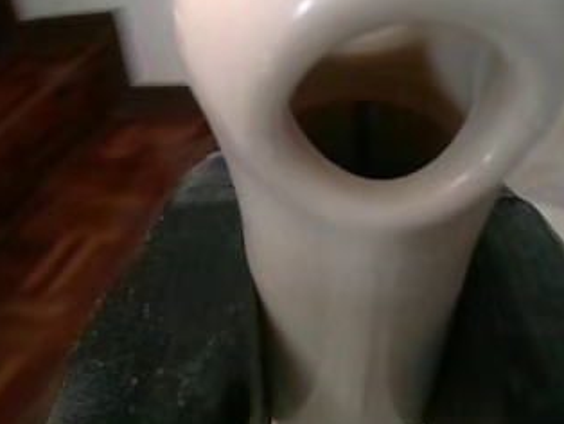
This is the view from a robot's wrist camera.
<question>Checking: how far is point (x=293, y=360) from my camera right now? Tell me briefly.</question>
<answer>Point (x=293, y=360) appears at a camera distance of 7.2 cm.</answer>
<question>Depth of point (x=248, y=257) from the viewer? Tell me briefly.</question>
<answer>In camera coordinates, point (x=248, y=257) has a depth of 6.7 cm.</answer>
<question>If I'm looking through this camera, how far away is point (x=446, y=356)? Tell me briefly.</question>
<answer>The depth at point (x=446, y=356) is 7.9 cm.</answer>
<question>Along the viewing direction, how far away is point (x=311, y=329)? Use a full sentence.</question>
<answer>The estimated depth of point (x=311, y=329) from the camera is 6.7 cm.</answer>
<question>Depth to point (x=376, y=270), please. Tell me briefly.</question>
<answer>The camera sees point (x=376, y=270) at a depth of 6.1 cm.</answer>
<question>how far away is point (x=302, y=273) from the camera in this shot
Tell me briefly.</question>
<answer>Judging by eye, point (x=302, y=273) is 6.3 cm from the camera.</answer>
<question>how far away is point (x=338, y=329) from the camera in this shot
Tell me briefly.</question>
<answer>The distance from the camera to point (x=338, y=329) is 6.7 cm.</answer>
